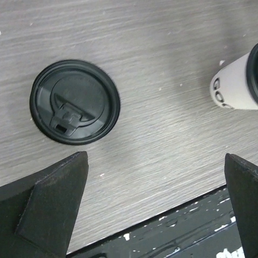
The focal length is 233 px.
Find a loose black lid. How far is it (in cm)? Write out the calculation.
Position in the image: (74, 102)
Endpoints: (29, 102), (119, 102)
Size in pixels = 119 − 29 = 90 px
Real size ≈ 9.3 cm
Distance = focal length × real size / size in pixels = 233 × 9.3 / 90 = 24.1 cm
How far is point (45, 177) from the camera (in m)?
0.100
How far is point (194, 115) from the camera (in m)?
0.360
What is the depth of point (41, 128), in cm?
23.9
